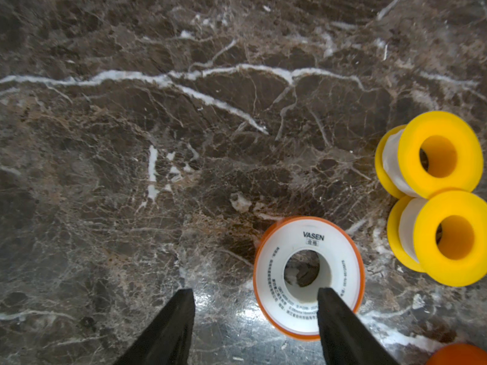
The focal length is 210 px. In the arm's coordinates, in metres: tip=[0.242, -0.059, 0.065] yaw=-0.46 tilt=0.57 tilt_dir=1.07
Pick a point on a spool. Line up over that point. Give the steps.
Spool: pixel (288, 303)
Spot straight below the gripper: (253, 271)
Gap right in the image ≈ 0.023 m
Gap up in the image ≈ -0.019 m
Image right, in the arm's axes = (cos(yaw), sin(yaw)) = (cos(-0.46), sin(-0.46)) = (0.896, -0.444)
Image up, in the arm's axes = (-sin(yaw), cos(yaw)) = (0.444, 0.896)
Move = gap right * image right + gap up * image up = 0.023 * (0.896, -0.444) + (-0.019) * (0.444, 0.896) = (0.012, -0.027) m
New position = tip + move = (0.242, -0.059) + (0.012, -0.027) = (0.254, -0.086) m
Distance to move = sqrt(0.012^2 + (-0.027)^2) = 0.030 m
Lined up before moving (within 0.02 m)? 0.030 >= 0.02, so no
